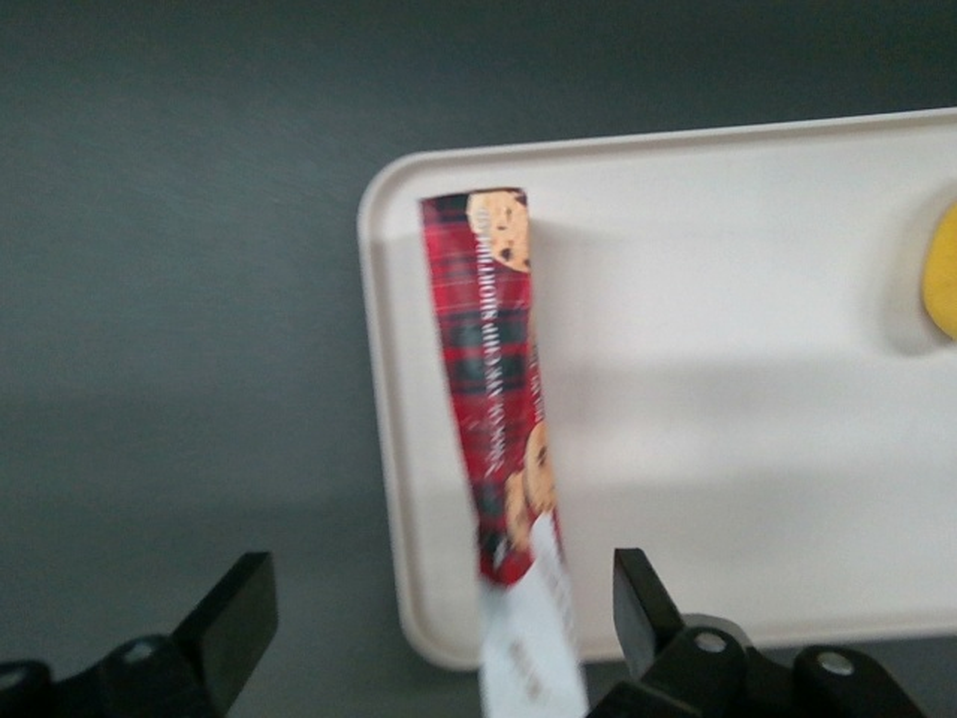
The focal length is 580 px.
With respect to the gripper, is the red cookie box located at (x=501, y=404) located on the left or on the right?
A) right B) left
A
Going 3 centimeters along the direction the fingers point: short of the red cookie box located at (x=501, y=404) still?
A) No B) Yes
B
